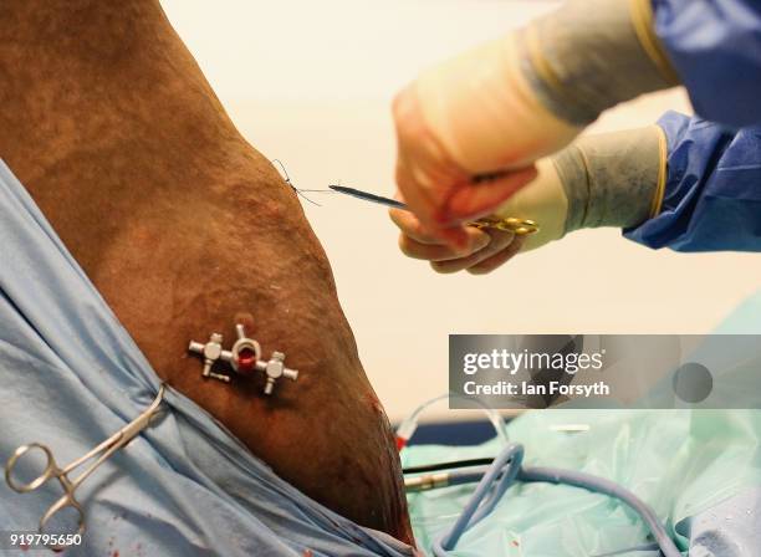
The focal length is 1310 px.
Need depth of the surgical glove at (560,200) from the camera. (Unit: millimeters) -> 975 millimeters
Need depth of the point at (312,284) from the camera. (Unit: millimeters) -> 828 millimeters
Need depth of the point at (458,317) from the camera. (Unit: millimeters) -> 1282 millimeters
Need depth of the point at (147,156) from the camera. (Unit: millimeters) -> 799 millimeters
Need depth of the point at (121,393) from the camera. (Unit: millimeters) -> 752 millimeters
